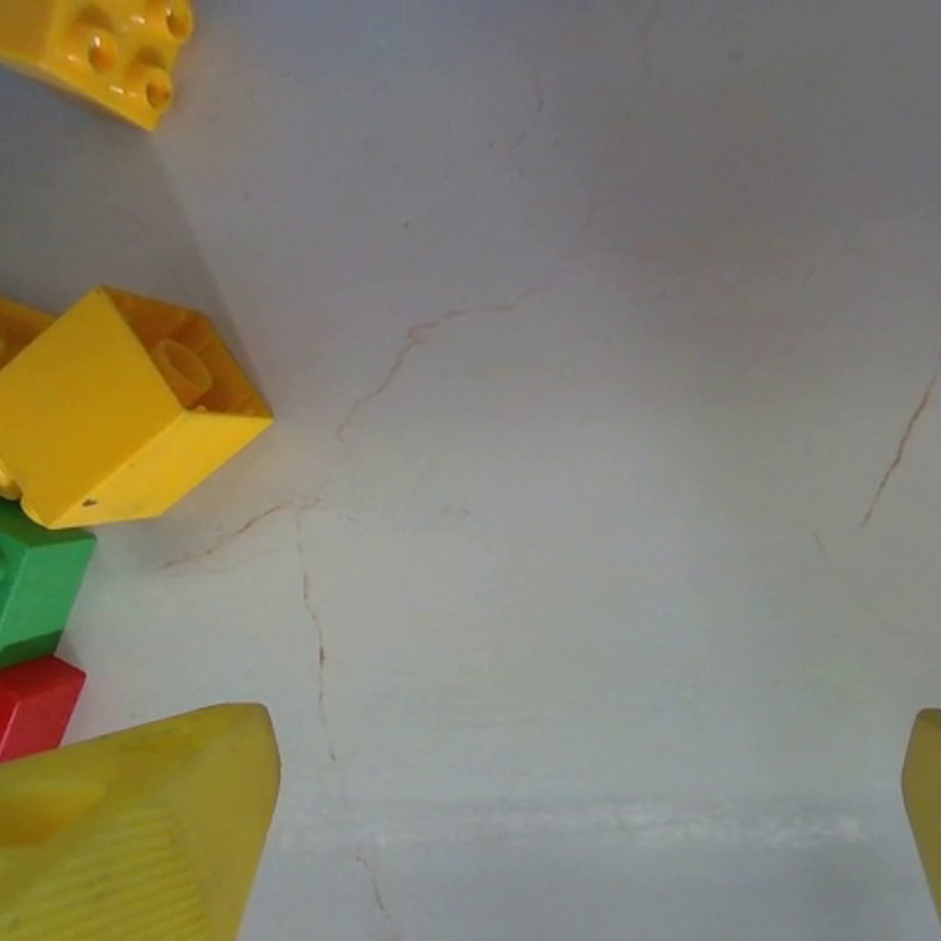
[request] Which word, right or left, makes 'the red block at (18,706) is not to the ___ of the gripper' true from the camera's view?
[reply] right
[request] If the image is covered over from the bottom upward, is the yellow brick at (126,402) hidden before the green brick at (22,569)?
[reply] no
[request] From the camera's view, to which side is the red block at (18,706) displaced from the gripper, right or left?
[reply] left
